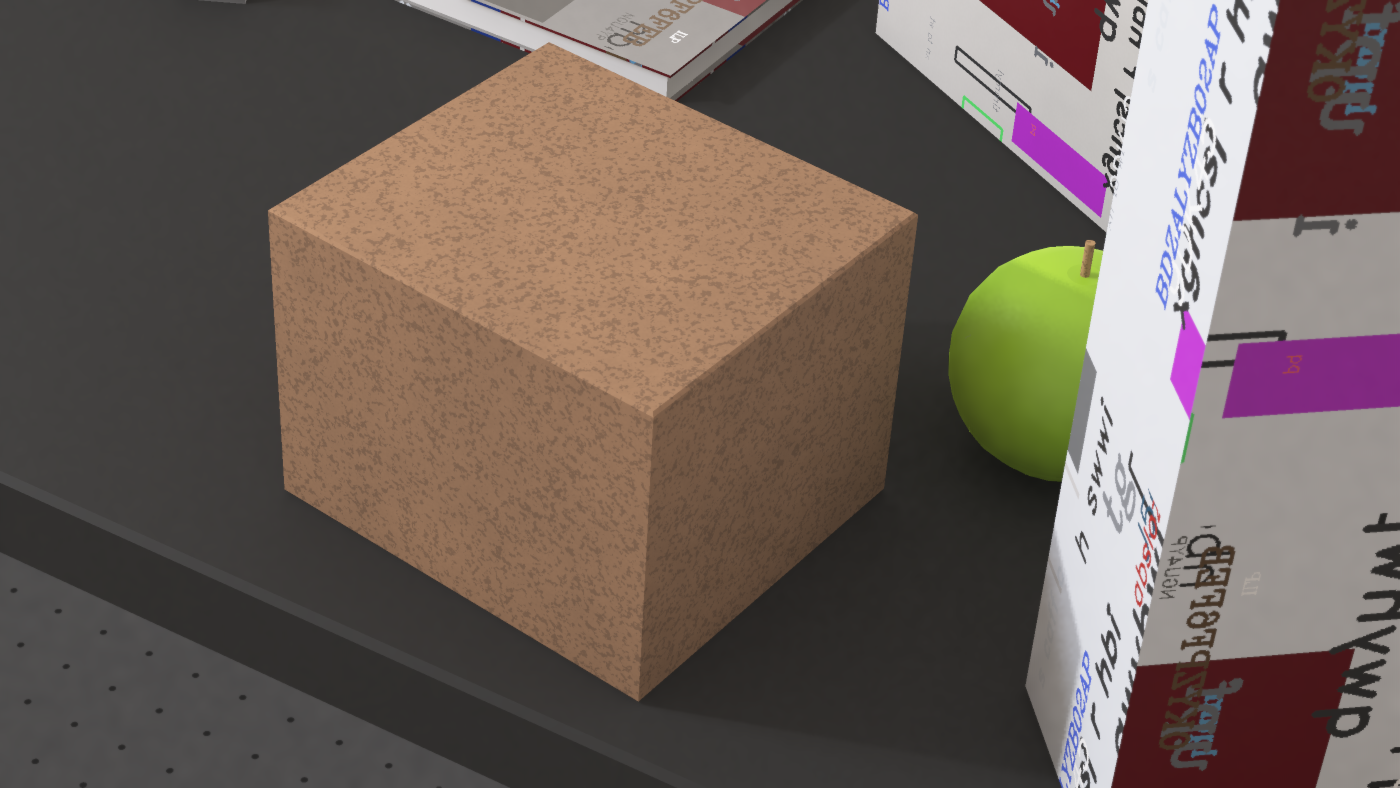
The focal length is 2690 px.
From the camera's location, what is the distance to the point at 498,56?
865 millimetres

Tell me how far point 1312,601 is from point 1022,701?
0.105 meters

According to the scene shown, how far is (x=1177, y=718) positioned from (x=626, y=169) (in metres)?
0.192

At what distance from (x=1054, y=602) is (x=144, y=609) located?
0.236 m

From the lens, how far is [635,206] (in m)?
0.648

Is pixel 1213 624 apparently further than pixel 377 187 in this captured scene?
No

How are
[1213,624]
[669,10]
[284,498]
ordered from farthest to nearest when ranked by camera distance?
[669,10], [284,498], [1213,624]

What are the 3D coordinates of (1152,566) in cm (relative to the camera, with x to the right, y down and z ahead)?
(9.3, 3.5, 55.2)

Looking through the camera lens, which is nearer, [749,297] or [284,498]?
[749,297]

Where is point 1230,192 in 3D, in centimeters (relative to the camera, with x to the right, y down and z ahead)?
(9.8, -3.7, 49.4)

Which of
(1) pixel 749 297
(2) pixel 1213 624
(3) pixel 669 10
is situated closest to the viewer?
(2) pixel 1213 624

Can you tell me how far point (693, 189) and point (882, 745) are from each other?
0.464 feet

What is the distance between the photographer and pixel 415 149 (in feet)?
2.171

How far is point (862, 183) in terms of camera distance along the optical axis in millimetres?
819

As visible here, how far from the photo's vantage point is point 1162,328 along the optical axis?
537mm

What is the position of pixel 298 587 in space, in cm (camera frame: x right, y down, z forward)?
(-10.0, 4.8, 66.8)

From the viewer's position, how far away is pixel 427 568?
671mm

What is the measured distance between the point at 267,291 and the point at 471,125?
11.8 cm

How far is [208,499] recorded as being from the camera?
2.268ft

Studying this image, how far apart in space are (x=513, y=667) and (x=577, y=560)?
1.47 inches

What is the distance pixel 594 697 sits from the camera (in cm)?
64.3

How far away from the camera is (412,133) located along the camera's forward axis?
0.667m

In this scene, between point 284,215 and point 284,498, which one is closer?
point 284,215
